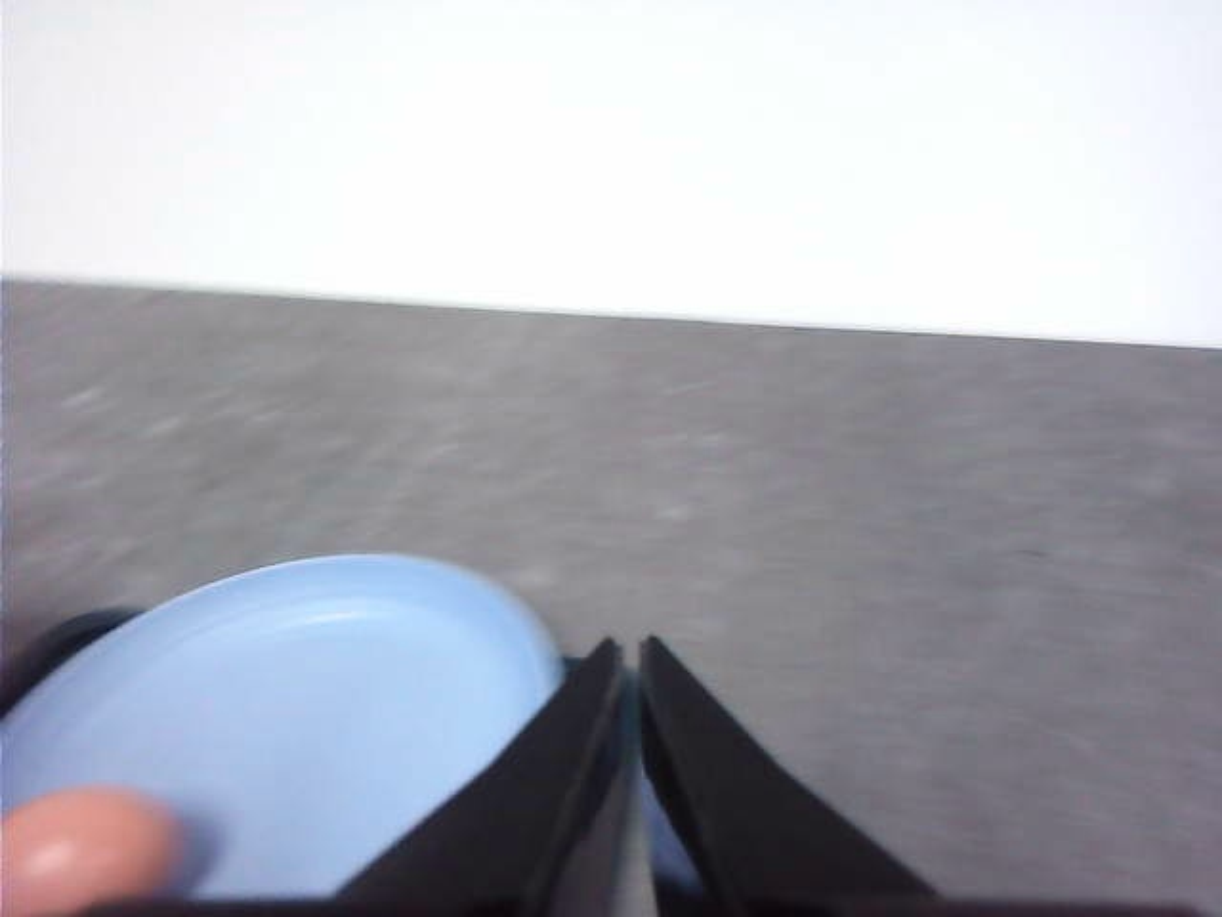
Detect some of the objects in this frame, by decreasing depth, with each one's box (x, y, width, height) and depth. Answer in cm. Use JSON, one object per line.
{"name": "light blue plate", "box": [2, 556, 559, 342], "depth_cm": 33.6}
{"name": "orange round object", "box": [0, 787, 183, 130], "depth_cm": 25.0}

